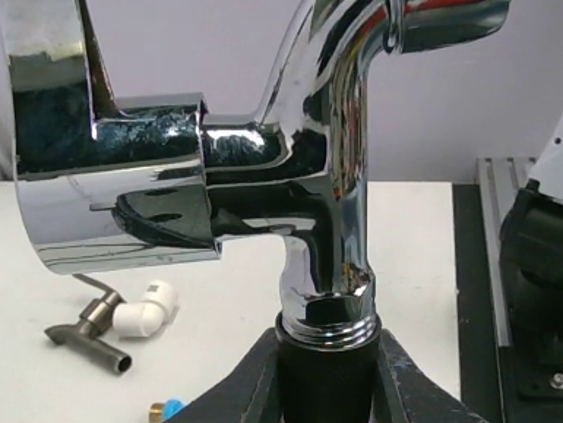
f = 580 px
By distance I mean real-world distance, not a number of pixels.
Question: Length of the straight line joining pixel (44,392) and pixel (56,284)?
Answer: 16.5 centimeters

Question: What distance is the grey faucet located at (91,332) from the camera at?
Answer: 58.8 centimeters

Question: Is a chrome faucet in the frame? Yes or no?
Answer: yes

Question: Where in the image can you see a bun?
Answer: not in the image

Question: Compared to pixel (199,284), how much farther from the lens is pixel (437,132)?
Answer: 13.2 centimeters

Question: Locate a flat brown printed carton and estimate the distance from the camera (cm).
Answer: not visible

